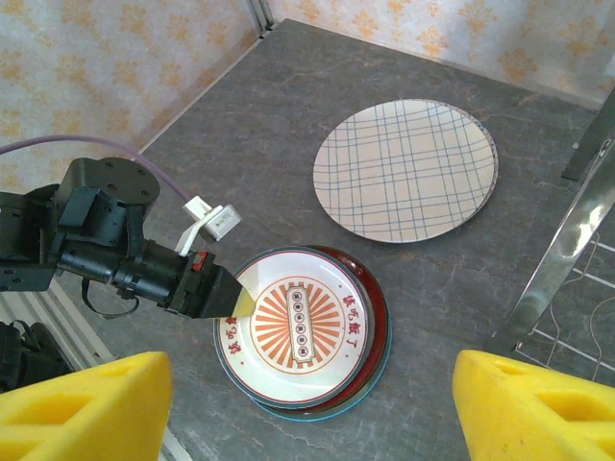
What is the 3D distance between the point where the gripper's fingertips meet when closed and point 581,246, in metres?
0.240

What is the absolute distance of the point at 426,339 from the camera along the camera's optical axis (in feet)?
1.451

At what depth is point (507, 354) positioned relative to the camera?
408mm

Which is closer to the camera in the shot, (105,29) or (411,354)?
(411,354)

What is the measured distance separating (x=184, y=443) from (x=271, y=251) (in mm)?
256

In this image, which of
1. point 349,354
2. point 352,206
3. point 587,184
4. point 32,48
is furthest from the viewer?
point 32,48

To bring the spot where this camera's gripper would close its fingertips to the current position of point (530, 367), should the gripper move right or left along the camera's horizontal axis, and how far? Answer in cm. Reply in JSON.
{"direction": "right", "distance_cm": 4.6}

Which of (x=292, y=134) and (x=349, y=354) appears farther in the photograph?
(x=292, y=134)

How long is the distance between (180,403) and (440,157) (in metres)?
0.485

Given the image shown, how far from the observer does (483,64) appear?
0.600 meters

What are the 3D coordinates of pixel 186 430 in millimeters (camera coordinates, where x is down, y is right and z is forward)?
(250, -153, 458)

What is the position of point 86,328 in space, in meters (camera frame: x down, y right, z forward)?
(0.155, -0.342, 0.567)

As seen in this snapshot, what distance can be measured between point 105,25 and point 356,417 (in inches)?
28.99

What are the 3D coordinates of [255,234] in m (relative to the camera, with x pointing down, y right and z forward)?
(0.011, -0.086, 0.574)

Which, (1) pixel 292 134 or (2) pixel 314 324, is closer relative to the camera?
(2) pixel 314 324

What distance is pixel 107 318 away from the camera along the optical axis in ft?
1.847

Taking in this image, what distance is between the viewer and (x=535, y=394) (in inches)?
2.72

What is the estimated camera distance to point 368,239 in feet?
1.718

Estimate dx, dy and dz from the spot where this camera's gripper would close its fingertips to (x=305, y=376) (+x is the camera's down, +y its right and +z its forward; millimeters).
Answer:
(133, -8, 331)

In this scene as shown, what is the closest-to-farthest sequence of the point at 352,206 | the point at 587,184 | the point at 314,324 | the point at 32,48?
1. the point at 587,184
2. the point at 314,324
3. the point at 352,206
4. the point at 32,48

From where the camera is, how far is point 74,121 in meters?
0.685

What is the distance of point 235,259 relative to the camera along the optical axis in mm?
561

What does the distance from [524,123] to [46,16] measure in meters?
0.752

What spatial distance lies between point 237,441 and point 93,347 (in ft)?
0.885

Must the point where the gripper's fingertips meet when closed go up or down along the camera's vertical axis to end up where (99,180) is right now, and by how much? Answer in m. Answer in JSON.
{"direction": "up", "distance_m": 0.076}

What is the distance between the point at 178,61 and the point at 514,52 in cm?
62.9

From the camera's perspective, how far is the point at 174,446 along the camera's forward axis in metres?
0.453
